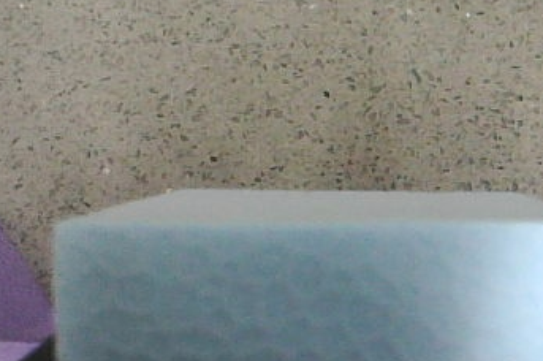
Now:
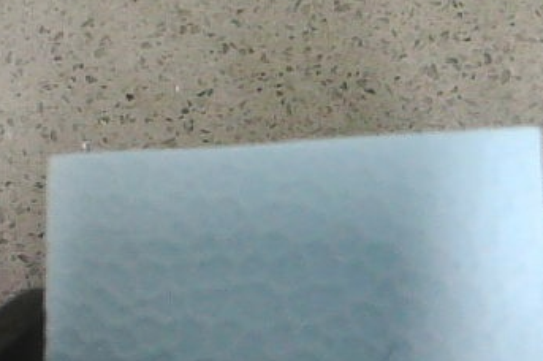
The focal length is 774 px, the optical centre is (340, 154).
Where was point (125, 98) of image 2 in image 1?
[209, 160]
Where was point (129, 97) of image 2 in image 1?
[212, 159]
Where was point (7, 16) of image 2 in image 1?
[124, 73]
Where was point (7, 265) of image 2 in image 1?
hidden
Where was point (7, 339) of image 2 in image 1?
on the gripper
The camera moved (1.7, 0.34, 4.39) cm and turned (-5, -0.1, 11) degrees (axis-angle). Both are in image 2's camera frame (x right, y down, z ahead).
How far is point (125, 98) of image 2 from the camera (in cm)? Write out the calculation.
In image 1: (209, 160)
Lens distortion: small
Corrected for the turn = (209, 160) rotated by (5, 0.1, -11) degrees = (207, 118)
Parallax in x = 207 − 125 = 82 px
Pixels from centre = 207 − 340 = -133 px
Depth = (focal length × move right − pixels from centre × move ahead) ÷ parallax = (774 × 1.7 − (-133) × 4.39) ÷ 82 = (1315.8 − (-583.87)) ÷ 82 = 1899.67 ÷ 82 = 23.2 cm
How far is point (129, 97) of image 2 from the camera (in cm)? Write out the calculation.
In image 1: (212, 159)
Lens distortion: small
Corrected for the turn = (212, 159) rotated by (5, 0.1, -11) degrees = (210, 116)
Parallax in x = 210 − 129 = 81 px
Pixels from centre = 210 − 340 = -130 px
Depth = (focal length × move right − pixels from centre × move ahead) ÷ parallax = (774 × 1.7 − (-130) × 4.39) ÷ 81 = (1315.8 − (-570.7)) ÷ 81 = 1886.5 ÷ 81 = 23.3 cm
